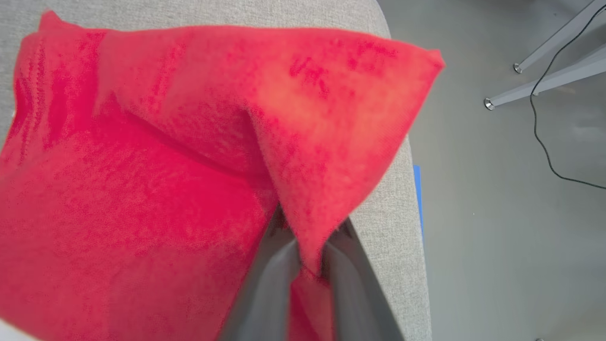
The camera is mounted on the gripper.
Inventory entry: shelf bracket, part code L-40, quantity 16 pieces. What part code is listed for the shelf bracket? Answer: The part code is L-40.
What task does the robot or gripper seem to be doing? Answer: Picking up or folding a cloth
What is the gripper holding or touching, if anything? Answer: A red cloth
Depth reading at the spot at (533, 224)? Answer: 87.1 cm
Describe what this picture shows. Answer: A dark gripper pinches a red cloth above a light grey, fabric-like surface, with a grey floor, metal legs and a black cable off to the right.
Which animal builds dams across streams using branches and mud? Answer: The beaver
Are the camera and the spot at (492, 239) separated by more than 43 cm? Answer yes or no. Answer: yes
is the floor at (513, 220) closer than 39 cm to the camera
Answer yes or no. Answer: no
